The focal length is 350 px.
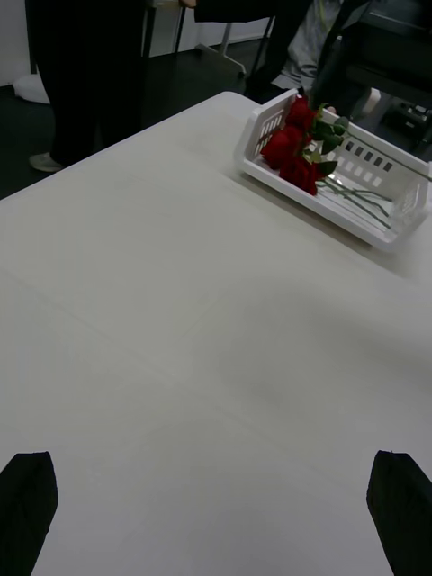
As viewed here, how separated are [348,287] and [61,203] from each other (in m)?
0.470

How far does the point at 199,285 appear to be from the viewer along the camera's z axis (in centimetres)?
49.1

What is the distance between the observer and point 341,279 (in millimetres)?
597

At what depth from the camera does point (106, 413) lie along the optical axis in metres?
0.346

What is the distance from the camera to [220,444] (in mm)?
358

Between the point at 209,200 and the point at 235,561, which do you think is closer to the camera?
the point at 235,561

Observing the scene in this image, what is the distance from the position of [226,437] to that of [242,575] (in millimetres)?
113

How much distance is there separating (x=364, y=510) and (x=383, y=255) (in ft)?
1.560

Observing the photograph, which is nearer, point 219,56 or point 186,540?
point 186,540

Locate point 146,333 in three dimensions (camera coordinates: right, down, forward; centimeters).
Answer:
(-8.0, 5.3, 41.7)

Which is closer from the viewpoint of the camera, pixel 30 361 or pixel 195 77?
pixel 30 361

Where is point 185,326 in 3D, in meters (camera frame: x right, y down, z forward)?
(-0.035, 0.047, 0.440)

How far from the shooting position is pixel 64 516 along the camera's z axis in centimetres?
28.4

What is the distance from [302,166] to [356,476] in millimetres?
528

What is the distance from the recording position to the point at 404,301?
0.610m

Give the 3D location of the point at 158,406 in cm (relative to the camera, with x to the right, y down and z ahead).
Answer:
(-5.7, 12.3, 36.5)

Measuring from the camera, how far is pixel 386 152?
78.0 centimetres

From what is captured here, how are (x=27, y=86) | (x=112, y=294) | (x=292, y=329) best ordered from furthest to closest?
1. (x=27, y=86)
2. (x=292, y=329)
3. (x=112, y=294)

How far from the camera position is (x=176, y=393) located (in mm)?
380

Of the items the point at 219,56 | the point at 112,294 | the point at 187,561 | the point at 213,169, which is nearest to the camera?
the point at 187,561

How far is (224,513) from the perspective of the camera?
31.9 cm
